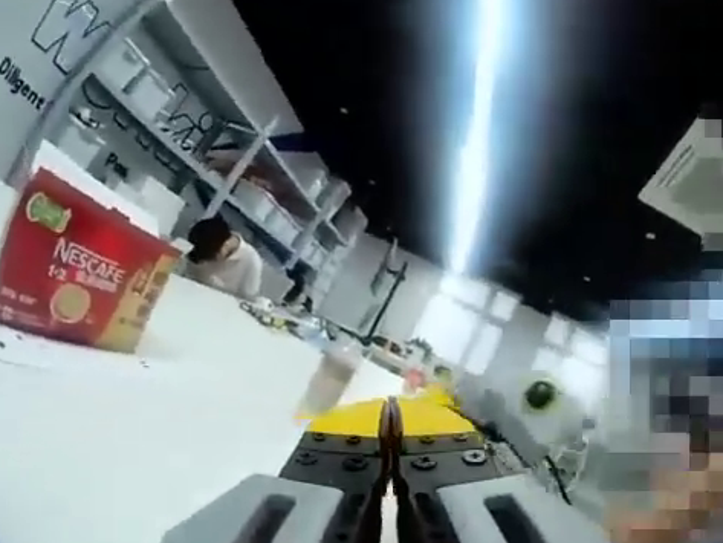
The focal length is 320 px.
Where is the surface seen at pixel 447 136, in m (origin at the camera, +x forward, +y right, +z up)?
(2.563, 0.727, 1.170)

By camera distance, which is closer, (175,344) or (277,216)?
(175,344)

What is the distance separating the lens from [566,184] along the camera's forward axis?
2.165m

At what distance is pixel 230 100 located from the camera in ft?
6.525

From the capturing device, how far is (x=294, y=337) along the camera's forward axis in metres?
1.302

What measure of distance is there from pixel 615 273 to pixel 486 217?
1.665m

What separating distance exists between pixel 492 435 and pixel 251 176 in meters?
3.397

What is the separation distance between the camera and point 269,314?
3.970 feet

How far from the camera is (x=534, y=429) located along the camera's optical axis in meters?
0.177

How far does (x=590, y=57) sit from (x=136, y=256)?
6.506ft

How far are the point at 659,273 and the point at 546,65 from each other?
97.91 inches

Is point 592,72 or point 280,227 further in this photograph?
point 280,227

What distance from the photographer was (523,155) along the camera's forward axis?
2.191m

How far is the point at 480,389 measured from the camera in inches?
8.53

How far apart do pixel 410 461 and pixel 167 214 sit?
2431mm

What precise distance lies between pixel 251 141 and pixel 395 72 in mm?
1354

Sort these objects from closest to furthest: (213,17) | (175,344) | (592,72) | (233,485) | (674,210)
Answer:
(233,485) → (175,344) → (592,72) → (674,210) → (213,17)

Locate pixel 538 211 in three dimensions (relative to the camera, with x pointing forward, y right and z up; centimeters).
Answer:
(272.4, 169.4, 56.1)

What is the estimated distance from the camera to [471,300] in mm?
5032

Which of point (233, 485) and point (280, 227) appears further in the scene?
point (280, 227)

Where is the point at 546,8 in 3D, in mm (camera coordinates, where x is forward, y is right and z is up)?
(994, 879, 1307)

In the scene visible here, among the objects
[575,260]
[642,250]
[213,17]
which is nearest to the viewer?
[213,17]

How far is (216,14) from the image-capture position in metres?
1.786
